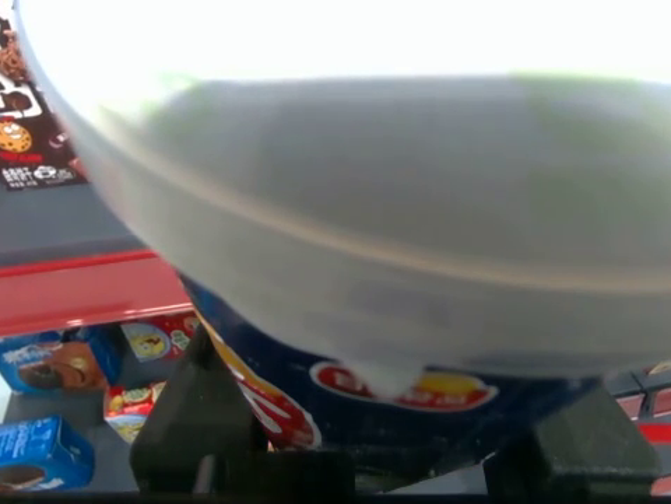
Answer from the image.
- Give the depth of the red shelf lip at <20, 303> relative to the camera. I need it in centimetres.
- 25.1 cm
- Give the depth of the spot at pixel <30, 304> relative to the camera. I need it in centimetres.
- 25.2 cm
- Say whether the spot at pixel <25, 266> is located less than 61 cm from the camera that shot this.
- yes
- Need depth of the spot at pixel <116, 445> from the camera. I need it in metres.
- 0.568 m
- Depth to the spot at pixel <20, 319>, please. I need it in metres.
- 0.254 m
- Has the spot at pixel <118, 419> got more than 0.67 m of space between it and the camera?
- no
